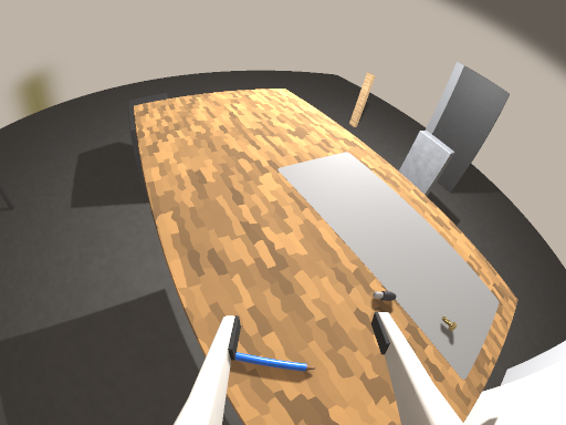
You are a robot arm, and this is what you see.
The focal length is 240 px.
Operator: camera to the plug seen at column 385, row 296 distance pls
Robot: 31.1 cm
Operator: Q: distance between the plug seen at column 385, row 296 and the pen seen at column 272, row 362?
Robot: 18.3 cm
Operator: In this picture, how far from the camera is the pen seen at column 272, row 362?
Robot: 23.2 cm
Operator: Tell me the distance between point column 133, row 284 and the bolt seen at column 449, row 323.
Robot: 138.2 cm
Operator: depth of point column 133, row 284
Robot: 111.4 cm
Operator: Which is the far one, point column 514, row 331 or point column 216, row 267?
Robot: point column 514, row 331
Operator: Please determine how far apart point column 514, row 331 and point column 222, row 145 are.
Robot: 254.2 cm
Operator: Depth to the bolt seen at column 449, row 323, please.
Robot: 29.1 cm
